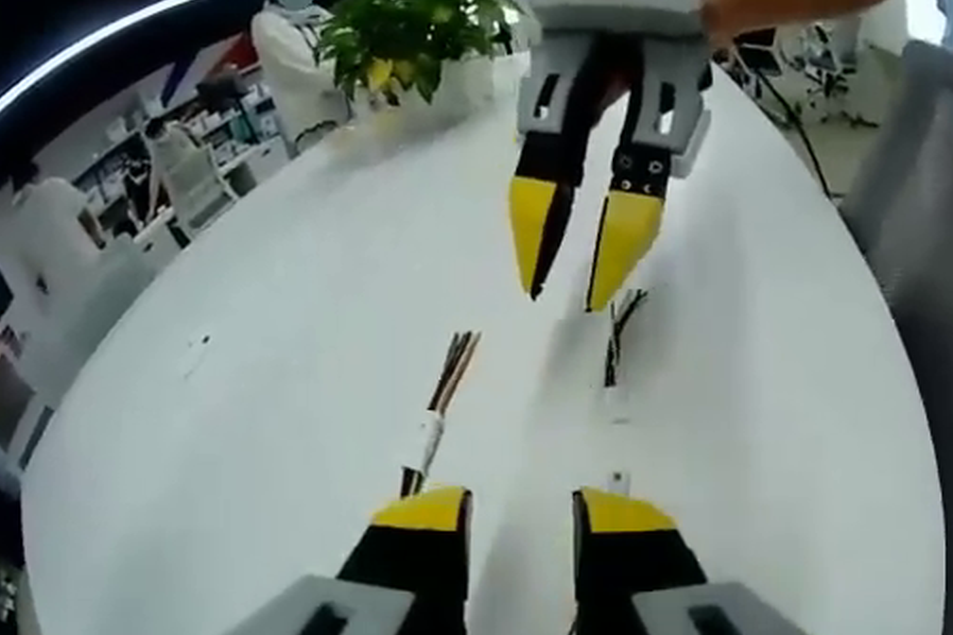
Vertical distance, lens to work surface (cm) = 16.3
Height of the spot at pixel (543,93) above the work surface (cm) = 12.7
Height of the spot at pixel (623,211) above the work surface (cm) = 8.6
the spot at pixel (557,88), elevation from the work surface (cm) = 12.8
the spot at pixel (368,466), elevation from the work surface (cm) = 0.0
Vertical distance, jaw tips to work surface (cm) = 4.6
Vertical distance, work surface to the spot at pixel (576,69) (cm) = 13.4
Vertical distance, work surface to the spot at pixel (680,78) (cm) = 12.7
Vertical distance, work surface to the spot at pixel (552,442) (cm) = 0.0
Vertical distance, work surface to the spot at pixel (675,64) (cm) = 13.3
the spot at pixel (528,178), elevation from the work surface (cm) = 9.8
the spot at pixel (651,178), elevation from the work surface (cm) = 9.5
